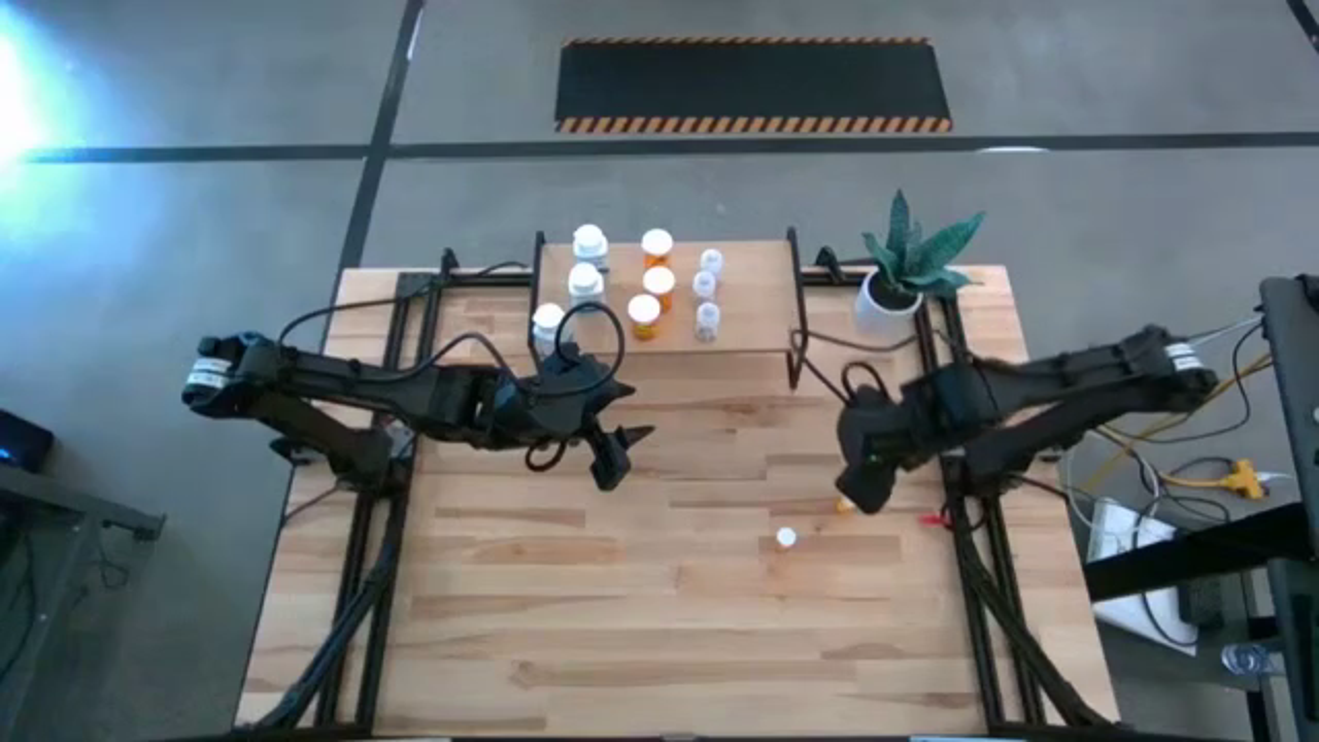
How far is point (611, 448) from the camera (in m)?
0.735
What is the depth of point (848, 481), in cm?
78.2
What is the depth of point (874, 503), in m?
0.776
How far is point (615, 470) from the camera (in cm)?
72.6
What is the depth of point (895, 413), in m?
0.690
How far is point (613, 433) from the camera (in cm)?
76.1
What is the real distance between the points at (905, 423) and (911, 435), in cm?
2.2
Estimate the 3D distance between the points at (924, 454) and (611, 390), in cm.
36.7
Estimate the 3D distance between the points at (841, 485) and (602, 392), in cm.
31.1
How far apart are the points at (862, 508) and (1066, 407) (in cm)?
29.2
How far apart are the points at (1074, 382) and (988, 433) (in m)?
0.099
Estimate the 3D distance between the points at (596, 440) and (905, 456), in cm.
36.4
